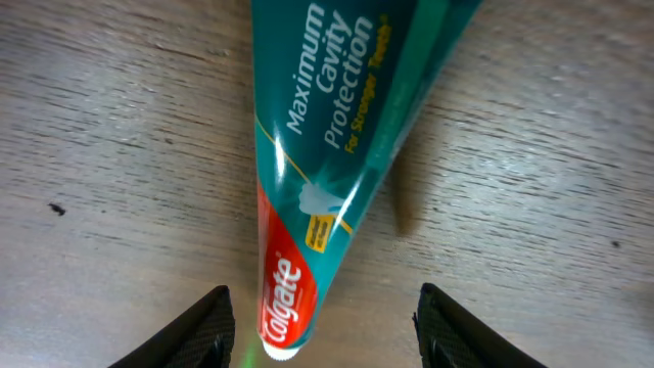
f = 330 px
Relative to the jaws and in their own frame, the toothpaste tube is 0.004 m to the right, 0.068 m up and 0.020 m back.
